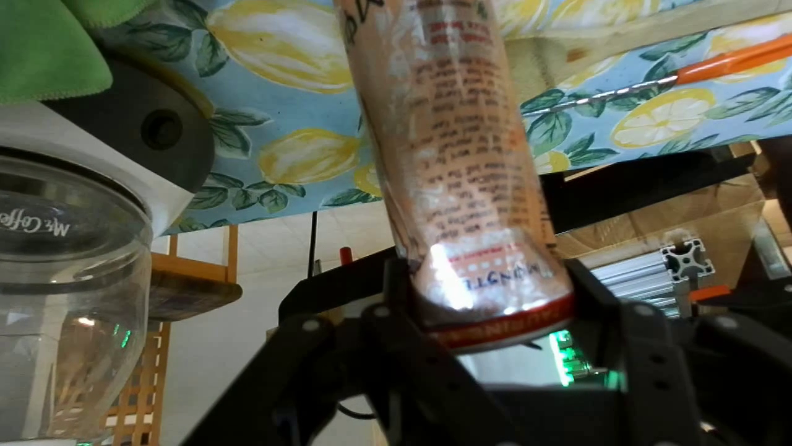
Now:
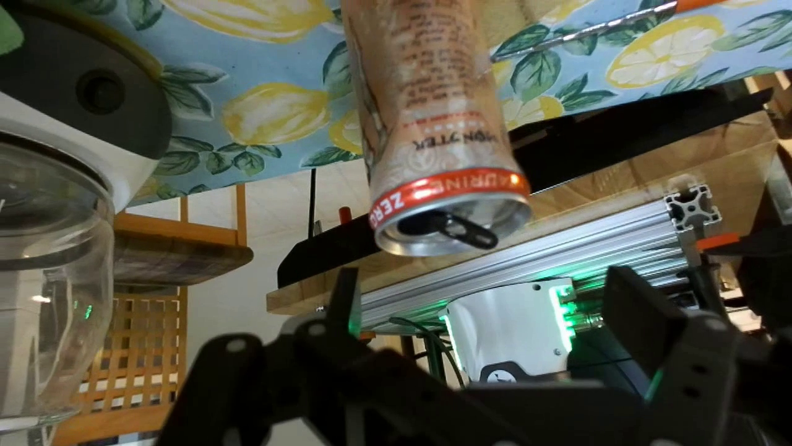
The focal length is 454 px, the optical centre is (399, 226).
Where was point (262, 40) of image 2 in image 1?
[310, 90]
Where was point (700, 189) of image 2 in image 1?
[694, 243]
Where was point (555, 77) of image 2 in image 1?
[566, 135]
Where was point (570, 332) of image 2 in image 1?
[569, 377]
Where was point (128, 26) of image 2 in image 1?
[193, 73]
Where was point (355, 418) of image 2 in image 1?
on the gripper
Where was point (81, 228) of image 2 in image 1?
[119, 255]
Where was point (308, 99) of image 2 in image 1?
[340, 144]
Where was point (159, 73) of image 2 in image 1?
[210, 115]
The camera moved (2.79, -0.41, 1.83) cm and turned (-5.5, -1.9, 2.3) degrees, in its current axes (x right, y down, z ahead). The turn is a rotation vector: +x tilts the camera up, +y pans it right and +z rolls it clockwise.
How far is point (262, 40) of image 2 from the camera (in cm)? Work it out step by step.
Same point in image 1: (310, 90)
Lens distortion: small
Corrected for the turn = (310, 90) rotated by (5.5, 1.9, -2.3) degrees = (316, 46)
Parallax in x = 316 - 262 = 54 px
Pixels from centre = 316 - 399 = -83 px
Depth = (focal length * move right - pixels from centre * move ahead) / parallax = (454 * 2.79 - (-83) * 1.83) / 54 = (1266.66 - (-151.89)) / 54 = 1418.55 / 54 = 26.3 cm
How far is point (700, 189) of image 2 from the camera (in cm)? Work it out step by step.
Same point in image 1: (694, 243)
Lens distortion: small
Corrected for the turn = (694, 243) rotated by (5.5, 1.9, -2.3) degrees = (716, 187)
Parallax in x = 716 - 700 = 16 px
Pixels from centre = 716 - 399 = 317 px
Depth = (focal length * move right - pixels from centre * move ahead) / parallax = (454 * 2.79 - 317 * 1.83) / 16 = (1266.66 - 580.11) / 16 = 686.55 / 16 = 42.9 cm
